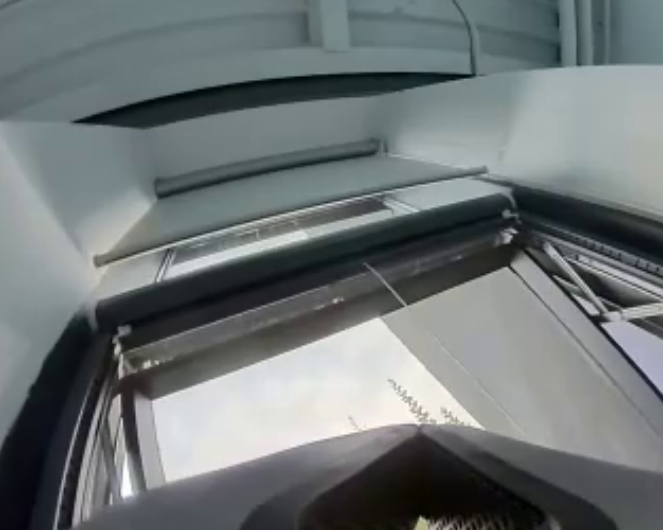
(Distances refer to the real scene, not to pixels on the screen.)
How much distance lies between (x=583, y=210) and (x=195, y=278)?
23.58 inches

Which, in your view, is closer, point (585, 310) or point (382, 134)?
point (585, 310)

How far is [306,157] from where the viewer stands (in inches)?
41.52

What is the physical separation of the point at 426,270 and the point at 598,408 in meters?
0.358

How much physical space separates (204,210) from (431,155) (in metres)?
0.606

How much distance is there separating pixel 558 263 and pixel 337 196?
1.322 feet

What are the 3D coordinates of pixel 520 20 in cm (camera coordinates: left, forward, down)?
(-99.8, 138.3, -146.8)

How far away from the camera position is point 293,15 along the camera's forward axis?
118.3 centimetres

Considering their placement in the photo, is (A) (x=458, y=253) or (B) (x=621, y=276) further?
(A) (x=458, y=253)

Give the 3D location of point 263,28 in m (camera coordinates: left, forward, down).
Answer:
(0.324, 1.177, -0.943)

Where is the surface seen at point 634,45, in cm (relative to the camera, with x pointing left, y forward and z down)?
(-161.3, 107.6, -131.0)

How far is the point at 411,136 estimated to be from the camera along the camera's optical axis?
3.040 feet

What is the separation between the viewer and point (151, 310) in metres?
0.420

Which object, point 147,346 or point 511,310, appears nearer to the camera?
point 147,346

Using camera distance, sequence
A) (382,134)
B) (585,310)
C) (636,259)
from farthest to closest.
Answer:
1. (382,134)
2. (585,310)
3. (636,259)

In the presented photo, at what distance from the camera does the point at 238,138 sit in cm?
101.3

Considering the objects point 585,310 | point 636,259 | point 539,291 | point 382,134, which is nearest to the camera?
point 636,259

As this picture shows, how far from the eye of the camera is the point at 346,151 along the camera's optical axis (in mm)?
1086

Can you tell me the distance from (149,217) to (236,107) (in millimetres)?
599

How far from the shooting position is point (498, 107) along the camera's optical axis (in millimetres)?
563

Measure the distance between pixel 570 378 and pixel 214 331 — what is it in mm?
537

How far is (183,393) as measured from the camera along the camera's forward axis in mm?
433

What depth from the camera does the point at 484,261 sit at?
53.5 centimetres
